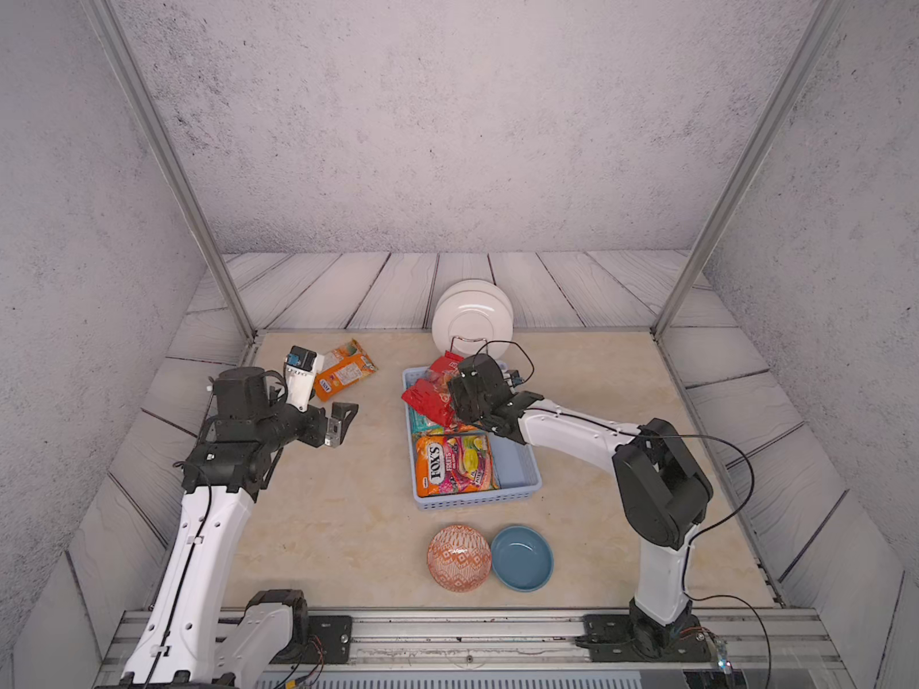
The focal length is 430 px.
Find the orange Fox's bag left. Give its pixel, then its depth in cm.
(446, 464), 89.6 cm
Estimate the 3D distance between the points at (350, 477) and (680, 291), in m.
0.955
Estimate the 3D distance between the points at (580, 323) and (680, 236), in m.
0.335
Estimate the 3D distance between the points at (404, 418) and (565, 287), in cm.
56.9
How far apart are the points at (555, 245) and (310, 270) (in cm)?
61.9
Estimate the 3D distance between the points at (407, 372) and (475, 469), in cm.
28.7
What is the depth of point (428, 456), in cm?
91.4
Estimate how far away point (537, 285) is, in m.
1.149
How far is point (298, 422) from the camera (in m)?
0.638
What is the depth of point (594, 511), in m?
0.899
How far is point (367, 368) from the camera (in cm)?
112.9
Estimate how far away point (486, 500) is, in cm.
88.4
